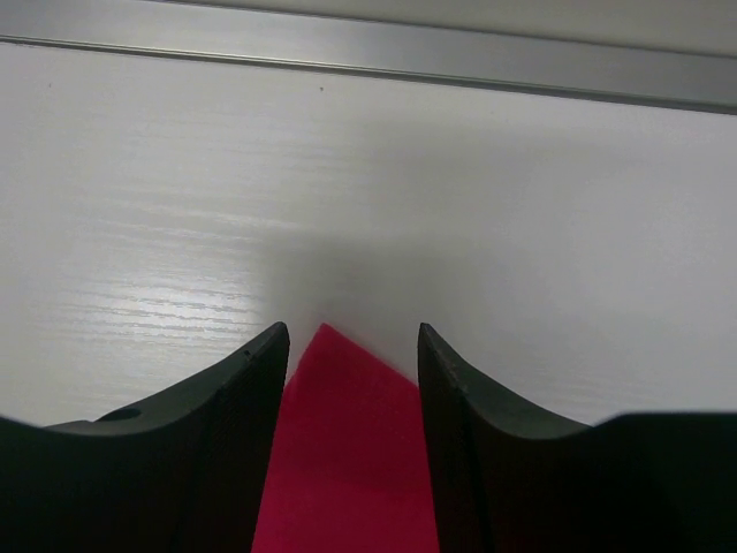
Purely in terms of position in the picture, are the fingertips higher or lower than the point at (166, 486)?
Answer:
higher
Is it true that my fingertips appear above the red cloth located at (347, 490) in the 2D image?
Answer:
yes
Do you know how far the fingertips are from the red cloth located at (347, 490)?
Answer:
6.8 centimetres
